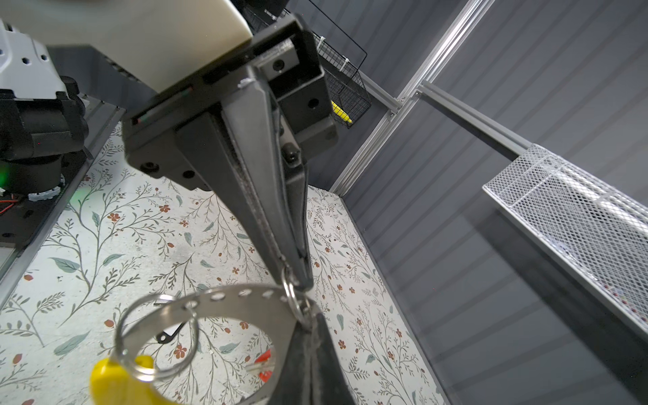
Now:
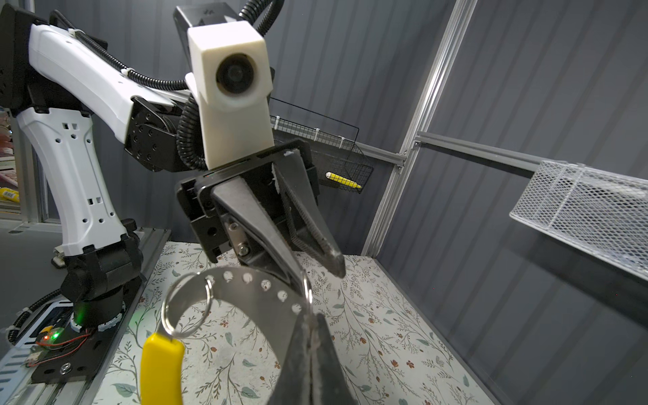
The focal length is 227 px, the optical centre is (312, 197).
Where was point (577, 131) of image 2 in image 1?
[571, 125]
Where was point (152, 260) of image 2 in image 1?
[100, 138]
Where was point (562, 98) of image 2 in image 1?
[575, 87]
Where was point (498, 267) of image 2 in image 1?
[449, 229]
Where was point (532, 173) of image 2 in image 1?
[516, 156]
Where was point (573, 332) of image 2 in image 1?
[486, 289]
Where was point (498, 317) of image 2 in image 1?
[433, 268]
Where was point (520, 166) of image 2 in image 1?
[508, 146]
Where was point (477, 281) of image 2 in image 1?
[426, 237]
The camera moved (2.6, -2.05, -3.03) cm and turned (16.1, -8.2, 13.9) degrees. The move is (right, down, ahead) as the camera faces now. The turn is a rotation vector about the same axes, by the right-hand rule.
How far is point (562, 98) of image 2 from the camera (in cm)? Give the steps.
Same point in image 1: (575, 87)
Lens distortion: small, but non-square pixels can throw off triangulation
Depth by eye ≈ 47.5 cm
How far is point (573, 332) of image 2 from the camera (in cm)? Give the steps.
Same point in image 1: (486, 289)
Lens distortion: small, but non-square pixels can throw off triangulation
Depth by eye ≈ 41.7 cm
